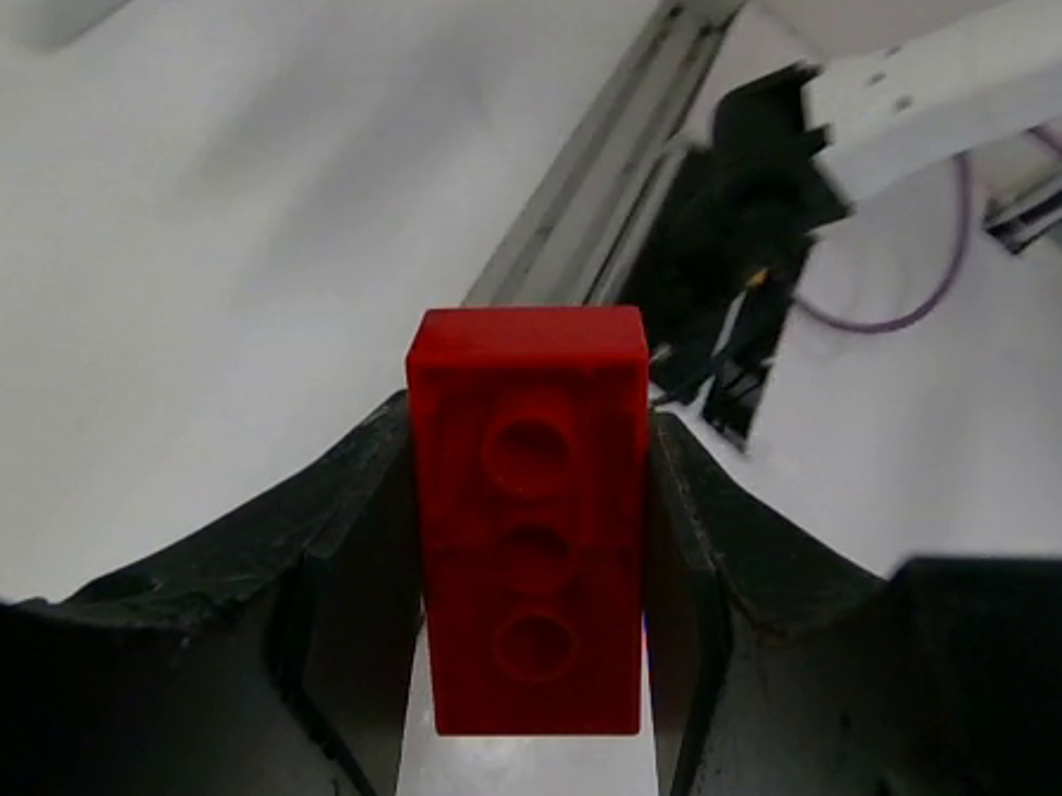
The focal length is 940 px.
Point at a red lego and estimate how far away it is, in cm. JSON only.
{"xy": [528, 395], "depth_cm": 12.6}
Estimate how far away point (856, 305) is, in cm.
68.0
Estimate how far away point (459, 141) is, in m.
0.579
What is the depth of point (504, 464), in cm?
12.8
